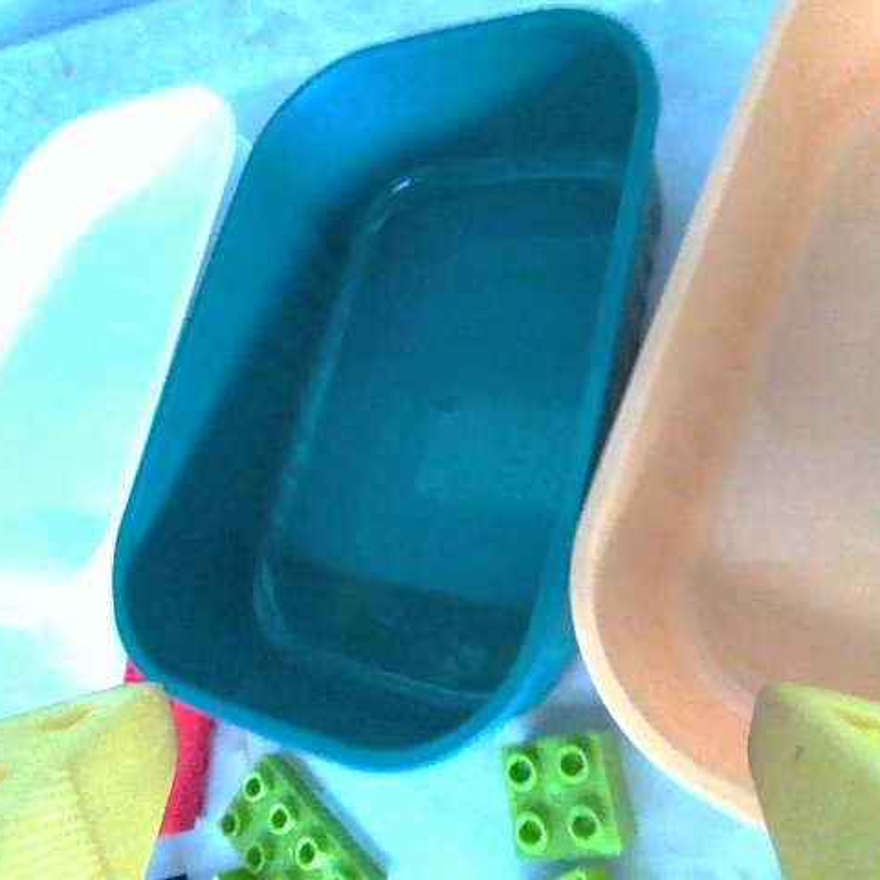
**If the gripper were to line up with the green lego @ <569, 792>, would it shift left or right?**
right

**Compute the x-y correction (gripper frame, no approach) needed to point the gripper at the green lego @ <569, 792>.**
right 3.1 centimeters, down 10.6 centimeters

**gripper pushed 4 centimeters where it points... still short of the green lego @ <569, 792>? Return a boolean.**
true

